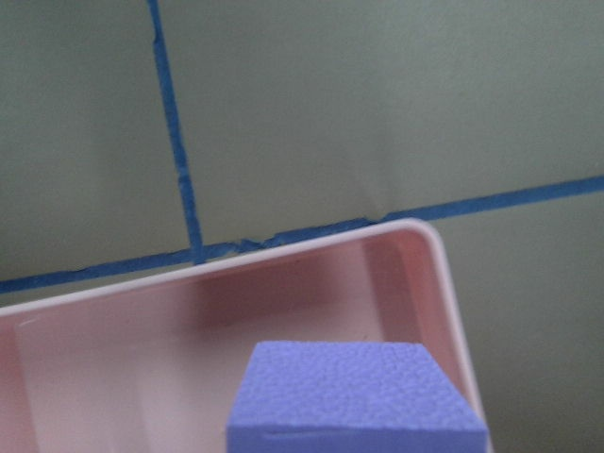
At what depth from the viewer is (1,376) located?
0.327 metres

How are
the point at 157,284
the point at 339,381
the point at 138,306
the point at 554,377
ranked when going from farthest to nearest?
the point at 138,306 > the point at 554,377 > the point at 157,284 > the point at 339,381

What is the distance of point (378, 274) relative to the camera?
301 mm

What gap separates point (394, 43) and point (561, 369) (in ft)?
0.802

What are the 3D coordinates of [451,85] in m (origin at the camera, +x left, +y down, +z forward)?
(-0.101, -0.095, 0.296)

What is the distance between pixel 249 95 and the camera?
0.317 meters

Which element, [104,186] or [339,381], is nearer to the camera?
[339,381]

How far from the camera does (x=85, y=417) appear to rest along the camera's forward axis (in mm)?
332

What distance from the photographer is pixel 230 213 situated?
1.045 ft

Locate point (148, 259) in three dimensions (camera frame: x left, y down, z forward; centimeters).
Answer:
(11.6, 2.6, 32.8)

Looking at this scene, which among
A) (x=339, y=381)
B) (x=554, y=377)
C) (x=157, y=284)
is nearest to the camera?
(x=339, y=381)

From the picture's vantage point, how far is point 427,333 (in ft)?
0.938

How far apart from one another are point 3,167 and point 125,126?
0.358 feet

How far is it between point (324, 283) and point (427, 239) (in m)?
0.121

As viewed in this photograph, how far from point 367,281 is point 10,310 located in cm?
21.2

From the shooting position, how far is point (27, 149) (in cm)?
34.3

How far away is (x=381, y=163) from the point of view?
0.302m

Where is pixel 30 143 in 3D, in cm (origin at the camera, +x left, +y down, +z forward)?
(21.5, -6.4, 34.3)

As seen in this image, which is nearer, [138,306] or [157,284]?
[157,284]

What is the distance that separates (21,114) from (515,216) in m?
0.377

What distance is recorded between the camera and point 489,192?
292 millimetres

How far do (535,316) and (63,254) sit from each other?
13.57 inches

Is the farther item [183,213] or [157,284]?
[183,213]
